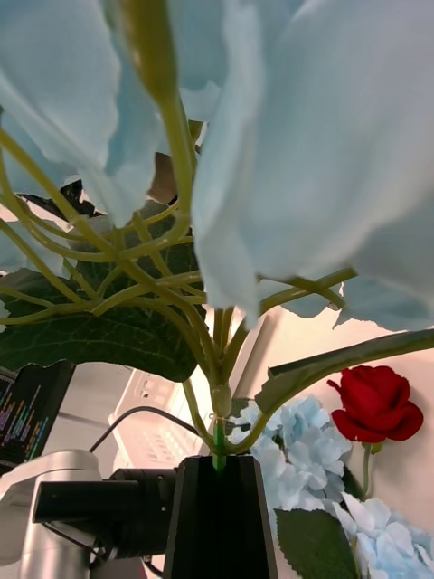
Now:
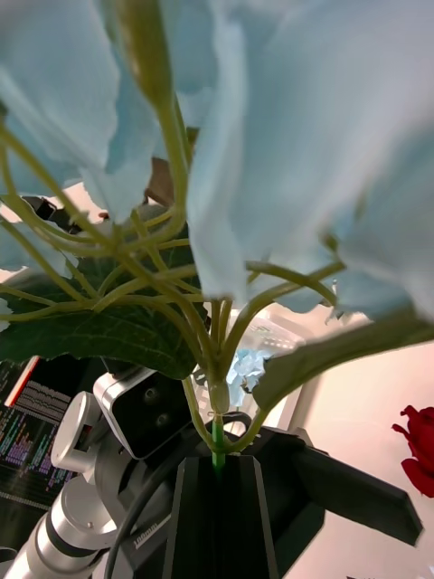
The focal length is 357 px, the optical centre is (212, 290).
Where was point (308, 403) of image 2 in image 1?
[257, 362]
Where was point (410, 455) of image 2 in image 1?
[340, 407]
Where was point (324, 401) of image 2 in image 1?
[271, 359]
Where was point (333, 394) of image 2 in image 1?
[280, 354]
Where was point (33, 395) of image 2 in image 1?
out of view
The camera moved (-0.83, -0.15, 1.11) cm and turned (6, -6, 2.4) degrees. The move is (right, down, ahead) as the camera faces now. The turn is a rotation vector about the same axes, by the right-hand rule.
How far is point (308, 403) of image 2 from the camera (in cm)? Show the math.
Match in image 1: (257, 362)
Lens distortion: small
With the camera's turn undone = (257, 362) rotated by (-6, 6, -2.4) degrees = (301, 401)
Disparity in x = 301 − 308 = -7 px, too small to triangulate
Estimated depth ≈ 57.5 cm
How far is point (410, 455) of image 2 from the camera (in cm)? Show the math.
Match in image 1: (340, 407)
Lens distortion: small
With the camera's turn undone = (340, 407) rotated by (-6, 6, -2.4) degrees = (397, 450)
Disparity in x = 397 − 410 = -13 px
Pixels from centre = 397 − 212 = 185 px
Depth = (focal length × move right − pixels from centre × move ahead) / disparity = (357 × (-0.83) − 185 × 1.11) / (-13) = (-296.31 − 205.35) / (-13) = -501.66 / (-13) = 38.6 cm
